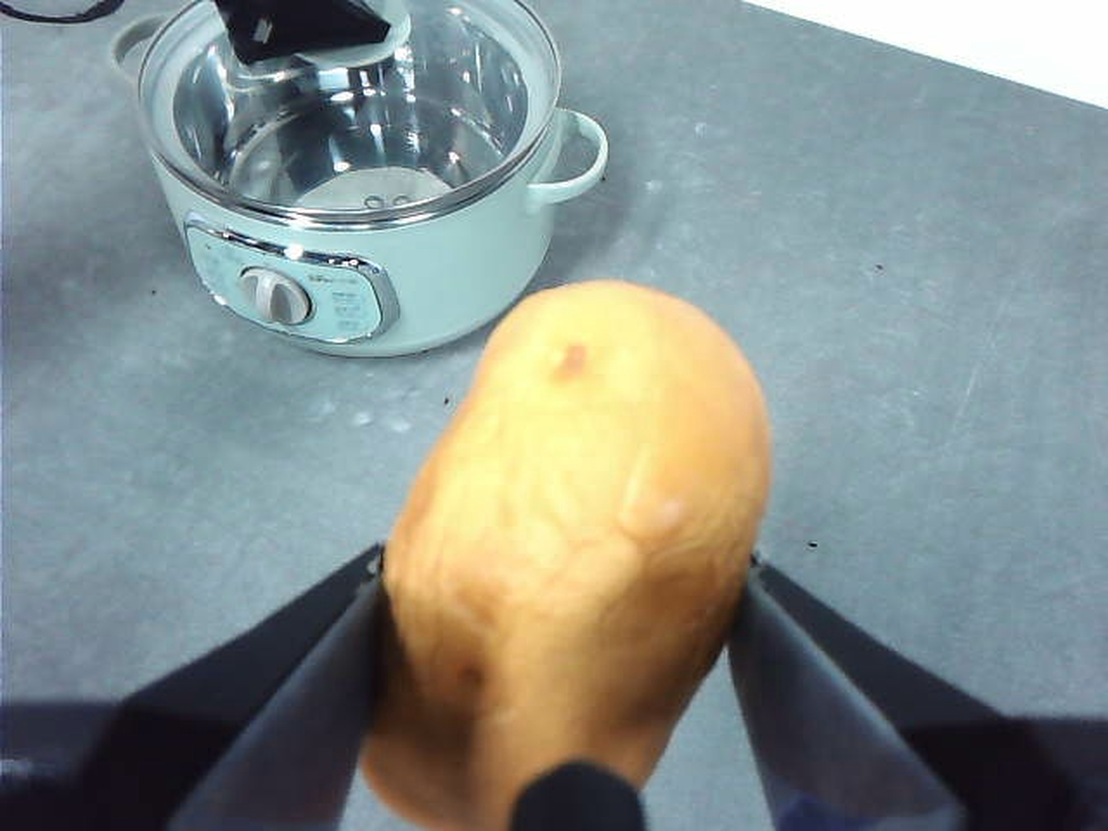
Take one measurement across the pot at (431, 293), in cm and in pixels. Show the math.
Physical size ≈ 24.2 cm
Edge pixels: (160, 179), (601, 179)
Apparent size = 601 − 160 = 441 px
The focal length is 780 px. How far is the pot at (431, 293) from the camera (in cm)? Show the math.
Depth = focal length × physical size / apparent size = 780 × 24.2 / 441 = 42.8 cm
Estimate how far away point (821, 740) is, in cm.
9.4
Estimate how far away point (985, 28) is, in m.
0.706
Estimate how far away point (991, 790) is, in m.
0.065
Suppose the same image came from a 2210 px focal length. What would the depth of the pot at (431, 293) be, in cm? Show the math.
Depth = focal length × physical size / apparent size = 2210 × 24.2 / 441 = 121.3 cm
